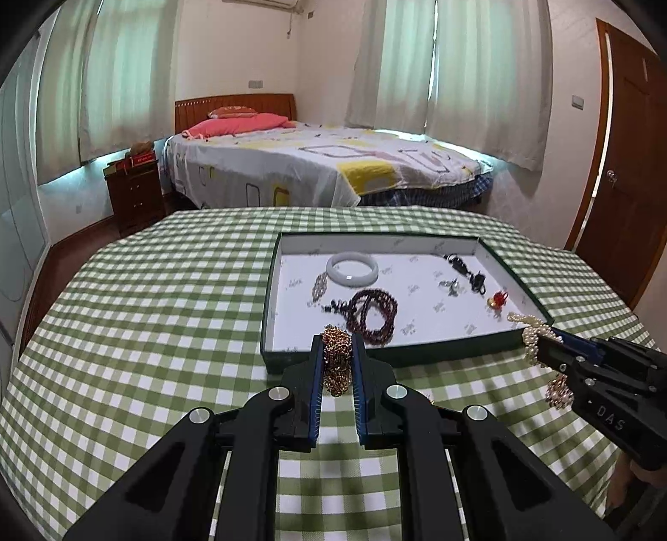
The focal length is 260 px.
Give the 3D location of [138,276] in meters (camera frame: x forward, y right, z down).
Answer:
(0.318, -0.300, 0.007)

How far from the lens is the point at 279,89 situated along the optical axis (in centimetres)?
235.1

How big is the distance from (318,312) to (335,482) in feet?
0.585

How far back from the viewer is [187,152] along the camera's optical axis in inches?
53.00

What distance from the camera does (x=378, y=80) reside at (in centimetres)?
167.7

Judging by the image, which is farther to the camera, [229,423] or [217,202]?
[217,202]

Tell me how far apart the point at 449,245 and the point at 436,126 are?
64.78 inches

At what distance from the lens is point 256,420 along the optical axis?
0.060 metres

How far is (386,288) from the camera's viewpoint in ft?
1.060

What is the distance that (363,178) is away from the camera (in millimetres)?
661

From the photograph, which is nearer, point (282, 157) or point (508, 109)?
point (282, 157)

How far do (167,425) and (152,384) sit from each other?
49mm

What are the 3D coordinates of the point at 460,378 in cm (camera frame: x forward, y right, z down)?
(21.4, 12.2, 10.4)

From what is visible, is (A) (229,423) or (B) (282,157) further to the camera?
(B) (282,157)

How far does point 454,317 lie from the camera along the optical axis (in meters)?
0.283

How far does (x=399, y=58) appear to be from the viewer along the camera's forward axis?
4.795 ft

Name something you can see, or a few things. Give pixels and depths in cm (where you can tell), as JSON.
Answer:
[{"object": "bed", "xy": [317, 163], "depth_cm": 64.4}, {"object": "wooden door", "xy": [632, 163]}, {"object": "green checked tablecloth", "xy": [144, 312], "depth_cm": 25.9}, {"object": "shallow dark green box", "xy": [441, 348], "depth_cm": 21.3}, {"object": "white bangle", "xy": [351, 267]}, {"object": "gold bead bracelet", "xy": [337, 362]}]

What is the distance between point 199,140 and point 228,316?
5.840 feet
